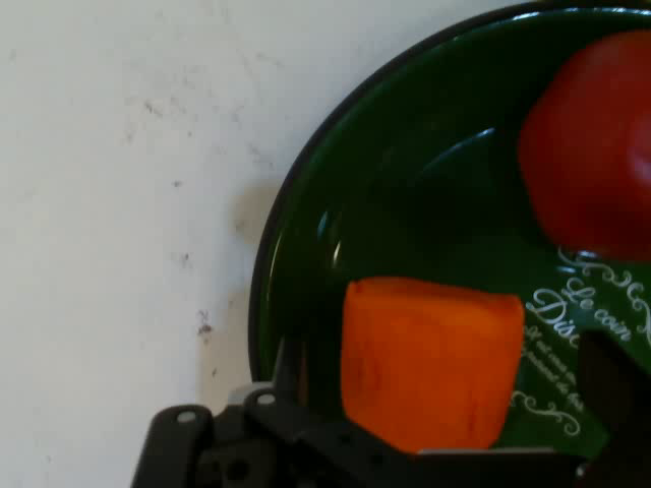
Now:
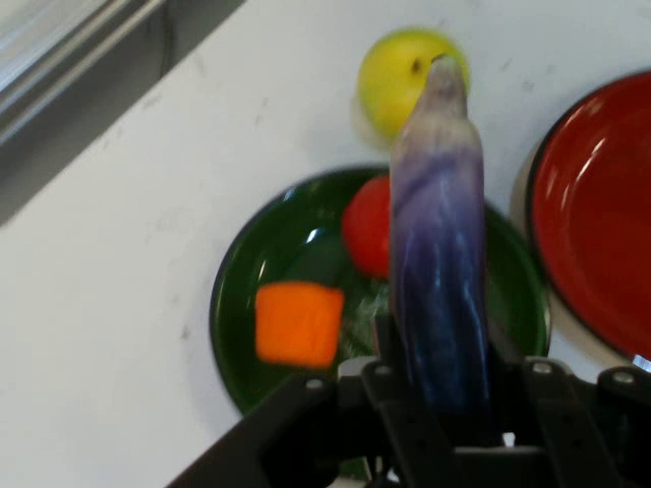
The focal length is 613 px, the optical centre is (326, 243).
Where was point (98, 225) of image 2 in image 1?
[39, 101]
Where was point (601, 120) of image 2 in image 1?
out of view
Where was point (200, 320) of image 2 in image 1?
[233, 302]
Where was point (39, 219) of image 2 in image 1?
out of view
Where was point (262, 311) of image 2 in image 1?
[365, 348]
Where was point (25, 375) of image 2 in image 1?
out of view
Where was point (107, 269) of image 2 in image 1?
[61, 191]
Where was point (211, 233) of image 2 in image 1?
[247, 130]
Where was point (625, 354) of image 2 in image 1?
out of view
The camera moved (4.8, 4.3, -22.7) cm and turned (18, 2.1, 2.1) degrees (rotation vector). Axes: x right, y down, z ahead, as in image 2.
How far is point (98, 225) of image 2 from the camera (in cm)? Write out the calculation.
In image 1: (39, 101)
Lens distortion: small
Corrected for the turn = (39, 101) rotated by (-18, -2.1, -2.1) degrees = (16, 306)
Parallax in x = 16 - 98 = -82 px
Pixels from centre = 16 - 326 = -310 px
Depth = (focal length * move right - pixels from centre * move ahead) / parallax = (613 * 4.8 - (-310) * (-22.7)) / (-82) = (2942.4 - 7037) / (-82) = -4094.6 / (-82) = 49.9 cm
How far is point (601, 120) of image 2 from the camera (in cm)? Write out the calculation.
In image 1: out of view, so can't triangulate
Depth by eye ≈ 45.2 cm
